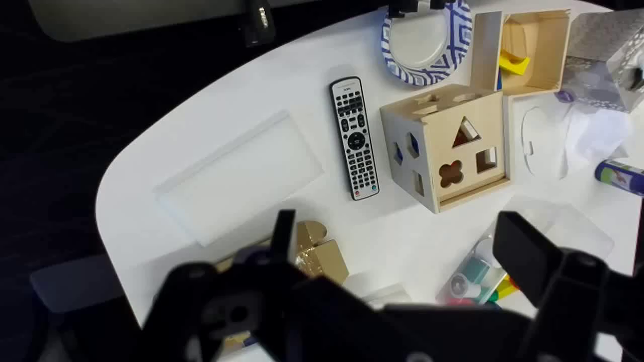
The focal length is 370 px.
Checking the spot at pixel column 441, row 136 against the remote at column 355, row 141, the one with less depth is the spot at pixel column 441, row 136.
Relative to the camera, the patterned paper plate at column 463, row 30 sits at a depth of 0.571 metres.
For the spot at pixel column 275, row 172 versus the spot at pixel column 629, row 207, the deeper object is the spot at pixel column 629, row 207.
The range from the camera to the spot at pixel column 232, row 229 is 0.612 metres.
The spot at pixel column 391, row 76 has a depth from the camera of 0.595 metres.
